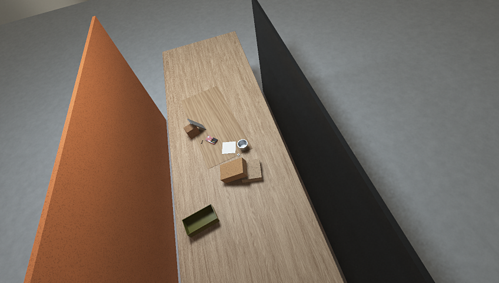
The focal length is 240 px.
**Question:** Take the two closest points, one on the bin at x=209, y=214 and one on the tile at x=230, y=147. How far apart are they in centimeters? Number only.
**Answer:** 27.4

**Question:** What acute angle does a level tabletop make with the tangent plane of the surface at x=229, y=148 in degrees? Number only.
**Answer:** 0

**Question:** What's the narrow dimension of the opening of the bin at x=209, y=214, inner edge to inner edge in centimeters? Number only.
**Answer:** 6.7

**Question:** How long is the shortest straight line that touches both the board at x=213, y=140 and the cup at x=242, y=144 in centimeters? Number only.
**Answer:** 12.6

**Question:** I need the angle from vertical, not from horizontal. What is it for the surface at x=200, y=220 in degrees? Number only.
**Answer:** 90

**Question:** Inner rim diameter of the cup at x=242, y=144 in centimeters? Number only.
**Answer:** 4.6

